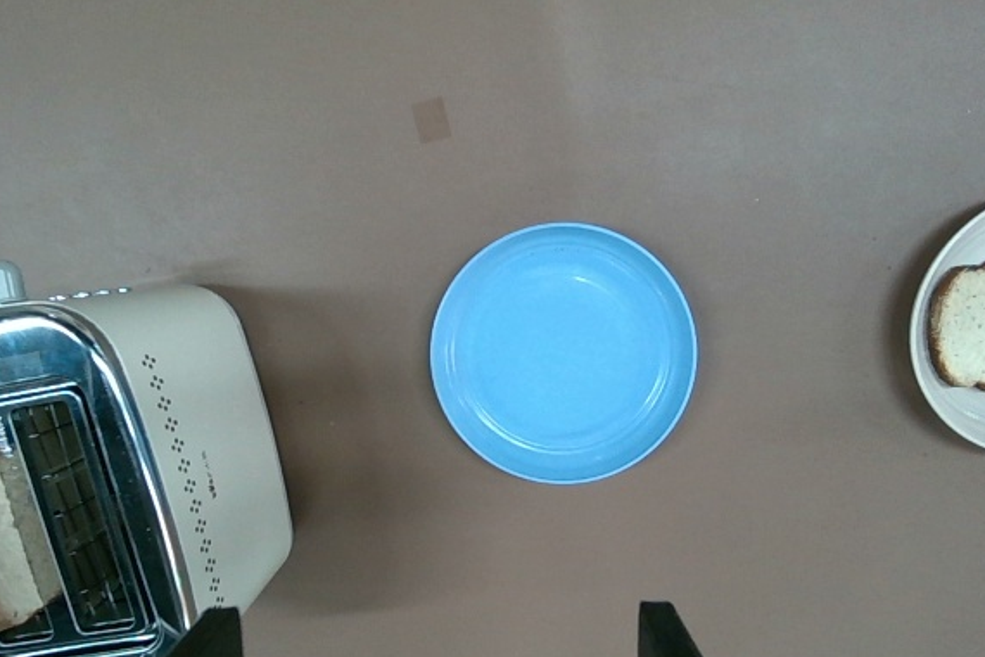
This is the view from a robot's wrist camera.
**how to center the jaws on the blue plate @ (564, 357)? left or right, up or down, how much
Answer in a sentence.**
Aiming the tool tip at the blue plate @ (564, 357) without moving forward requires 0.068m right and 0.037m up.

**sideways move needed to align with the toaster @ (123, 396)? Answer in a sentence.**
Taken left-right from the claw, the toaster @ (123, 396) is located 0.191m left.

**wrist cam says up or down from the gripper axis for the toaster @ (123, 396)? Answer in a sentence.**
For the jaws to point directly at the toaster @ (123, 396), the camera frame direction is up.

**From where this photo was taken, how far away is the blue plate @ (564, 357)? Answer in a sentence.**
Looking through the camera, the blue plate @ (564, 357) is about 0.516m away.

